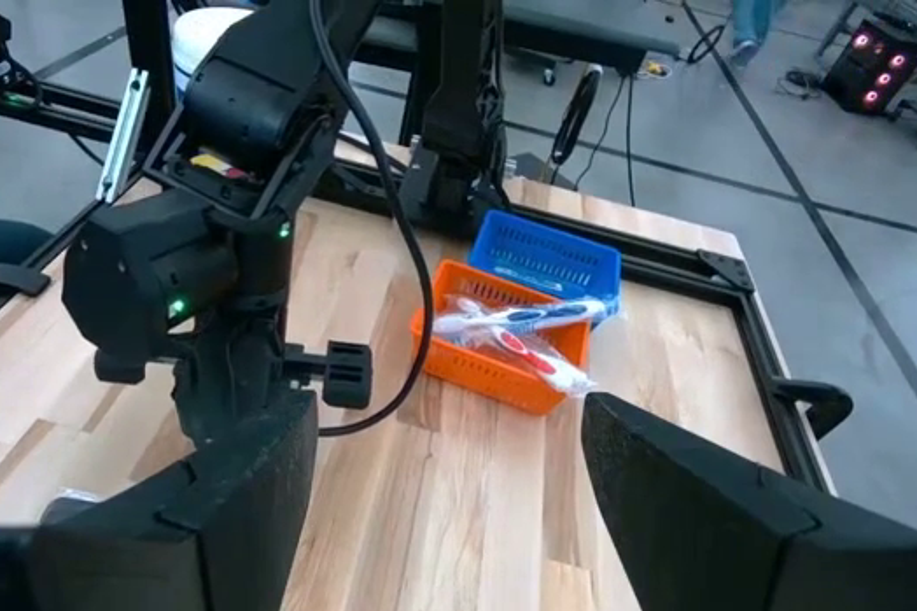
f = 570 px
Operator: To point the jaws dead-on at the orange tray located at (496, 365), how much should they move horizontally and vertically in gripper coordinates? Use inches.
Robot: 2.8 to the right, 5.9 down
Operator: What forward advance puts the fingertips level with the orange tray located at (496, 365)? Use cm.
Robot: 33.7
